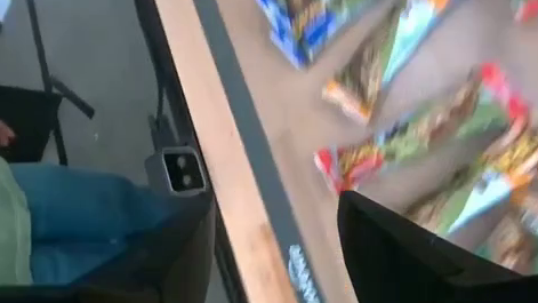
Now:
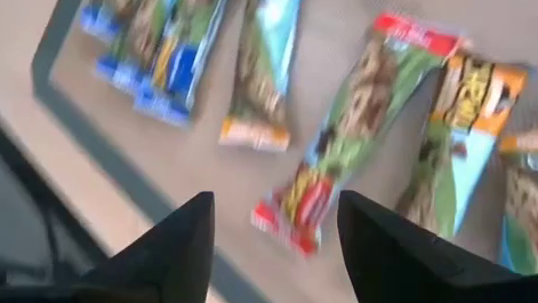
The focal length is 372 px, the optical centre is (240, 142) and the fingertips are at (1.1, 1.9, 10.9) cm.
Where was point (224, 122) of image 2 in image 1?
[329, 83]
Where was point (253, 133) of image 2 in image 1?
[345, 100]
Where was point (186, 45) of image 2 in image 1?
[332, 10]
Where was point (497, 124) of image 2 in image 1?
[520, 182]
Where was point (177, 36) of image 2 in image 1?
[330, 0]
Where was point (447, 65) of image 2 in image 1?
[510, 126]
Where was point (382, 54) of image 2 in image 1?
[471, 93]
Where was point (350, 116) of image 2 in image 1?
[423, 124]
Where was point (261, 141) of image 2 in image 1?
[348, 108]
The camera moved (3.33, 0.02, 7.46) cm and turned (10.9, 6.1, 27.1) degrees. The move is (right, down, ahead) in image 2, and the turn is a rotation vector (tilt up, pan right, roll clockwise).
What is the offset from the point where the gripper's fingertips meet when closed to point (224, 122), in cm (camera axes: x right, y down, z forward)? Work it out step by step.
In image 1: (329, 83)
Lens distortion: small
With the camera's turn undone = (329, 83) rotated by (-10.9, -6.1, -27.1) degrees = (269, 128)
Disparity in x = 269 - 224 = 45 px
Pixels from centre = 269 - 240 = 29 px
Depth = (focal length · move right - pixels from centre · move ahead) / disparity = (372 · 3.33 - 29 · 7.46) / 45 = (1238.76 - 216.34) / 45 = 1022.42 / 45 = 22.7 cm
Right of the camera = (x - centre x) · depth / focal length = (224 - 240) · 22.7 / 372 = -1.0 cm
Down from the camera = (y - centre y) · depth / focal length = (122 - 142) · 22.7 / 372 = -1.2 cm
Offset = (right, down, depth) - fingertips = (-1.0, -1.2, 22.7) - (1.1, 1.9, 10.9) = (-2.1, -3.1, 11.8) cm
Between the fingers? no
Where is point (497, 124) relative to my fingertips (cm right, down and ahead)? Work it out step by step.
In image 1: (520, 182)
Lens distortion: small
With the camera's turn undone = (520, 182) rotated by (-10.9, -6.1, -27.1) degrees = (469, 131)
Disparity in x = 469 - 497 = -28 px
Pixels from centre = 469 - 240 = 229 px
Depth = (focal length · move right - pixels from centre · move ahead) / disparity = (372 · 3.33 - 229 · 7.46) / (-28) = (1238.76 - 1708.34) / (-28) = -469.58 / (-28) = 16.8 cm
Right of the camera = (x - centre x) · depth / focal length = (497 - 240) · 16.8 / 372 = 11.6 cm
Down from the camera = (y - centre y) · depth / focal length = (124 - 142) · 16.8 / 372 = -0.8 cm
Offset = (right, down, depth) - fingertips = (11.6, -0.8, 16.8) - (1.1, 1.9, 10.9) = (10.5, -2.7, 5.9) cm
Between the fingers? no
